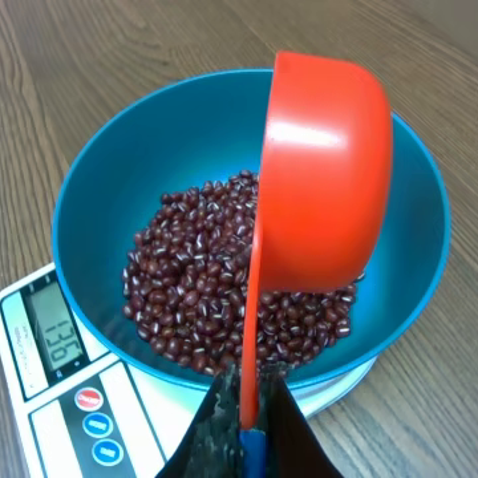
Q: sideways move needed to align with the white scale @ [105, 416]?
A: 0.078 m left
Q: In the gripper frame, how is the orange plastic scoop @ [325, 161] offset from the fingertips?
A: 0.015 m right, then 0.046 m up, then 0.026 m forward
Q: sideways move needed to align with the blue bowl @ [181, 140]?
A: 0.045 m left
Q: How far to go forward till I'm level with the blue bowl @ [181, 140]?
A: about 0.172 m
